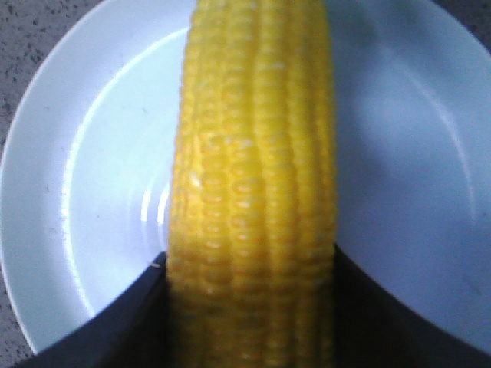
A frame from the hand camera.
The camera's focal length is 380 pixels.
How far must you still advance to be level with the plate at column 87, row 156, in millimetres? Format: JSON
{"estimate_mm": 43}

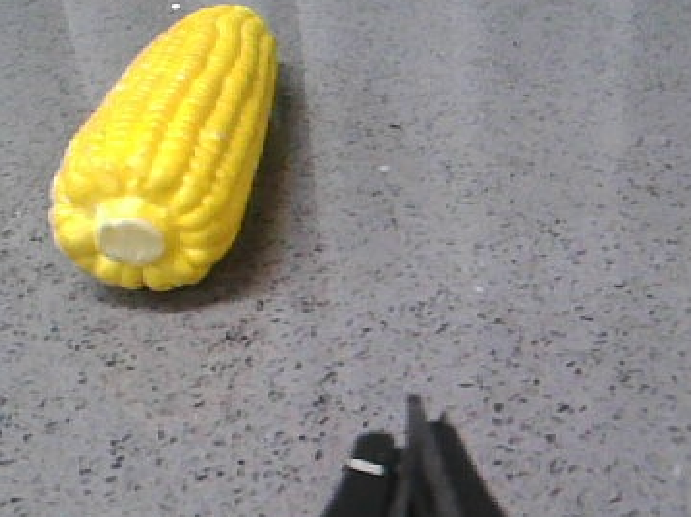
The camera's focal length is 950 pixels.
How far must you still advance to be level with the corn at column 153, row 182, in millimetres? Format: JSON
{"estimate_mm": 132}

